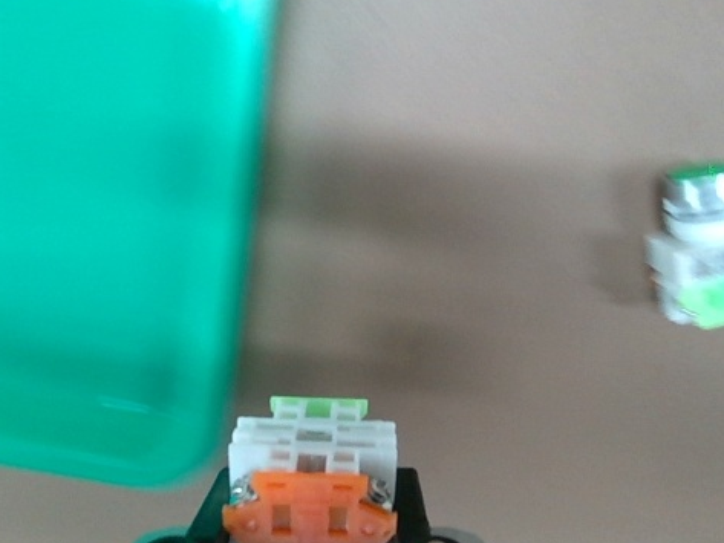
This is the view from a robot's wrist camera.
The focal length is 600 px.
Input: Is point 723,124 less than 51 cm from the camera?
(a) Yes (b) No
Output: (a) Yes
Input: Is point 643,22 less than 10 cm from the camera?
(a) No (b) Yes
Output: (a) No
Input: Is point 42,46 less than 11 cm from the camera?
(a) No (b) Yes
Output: (a) No
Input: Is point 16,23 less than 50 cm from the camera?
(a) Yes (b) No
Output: (a) Yes
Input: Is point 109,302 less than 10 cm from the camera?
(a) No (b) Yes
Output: (a) No
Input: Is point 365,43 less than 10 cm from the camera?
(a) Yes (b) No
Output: (b) No
